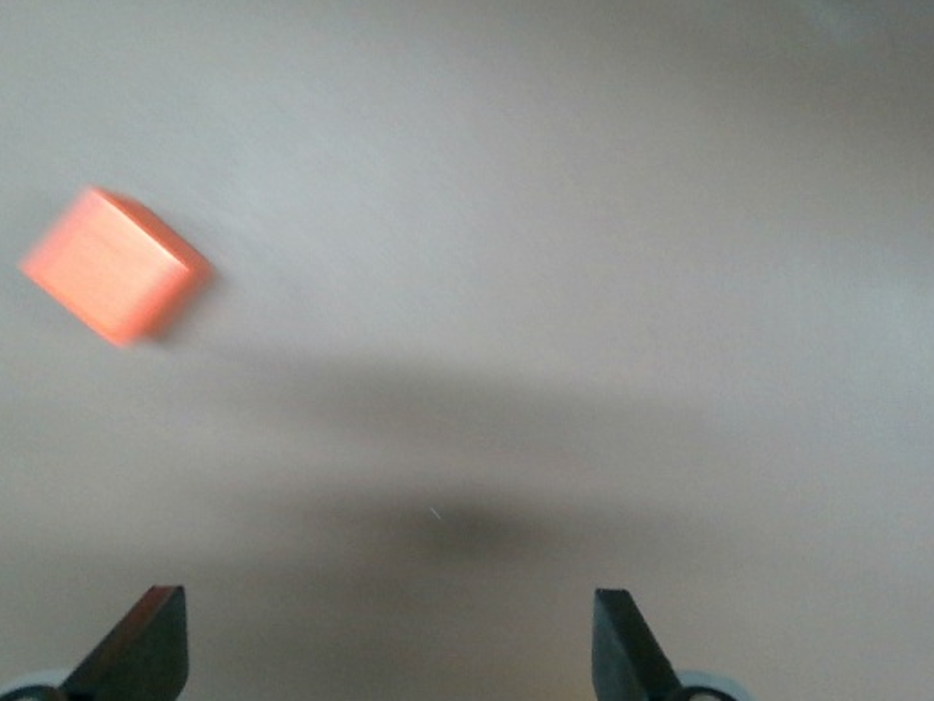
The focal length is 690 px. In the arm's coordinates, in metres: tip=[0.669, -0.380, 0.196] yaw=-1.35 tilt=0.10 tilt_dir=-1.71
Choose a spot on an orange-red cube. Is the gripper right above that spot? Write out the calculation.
Orange-red cube: at (114, 264)
Going straight down, the gripper lands at: (380, 413)
Error right in the picture ≈ -0.116 m
Error up in the picture ≈ 0.082 m
Picture right, in the arm's axes = (cos(yaw), sin(yaw)) = (cos(-1.35), sin(-1.35)) = (0.219, -0.976)
Picture up, in the arm's axes = (-sin(yaw), cos(yaw)) = (0.976, 0.219)
Move = error right × picture right + error up × picture up = -0.116 × (0.219, -0.976) + 0.082 × (0.976, 0.219) = (0.055, 0.131) m
Target = tip + move = (0.669, -0.380) + (0.055, 0.131) = (0.724, -0.249) m
Distance to move = √(0.055² + 0.131²) = 0.142 m
Lined up (within 0.02 m)? 0.142 ≥ 0.02, so no
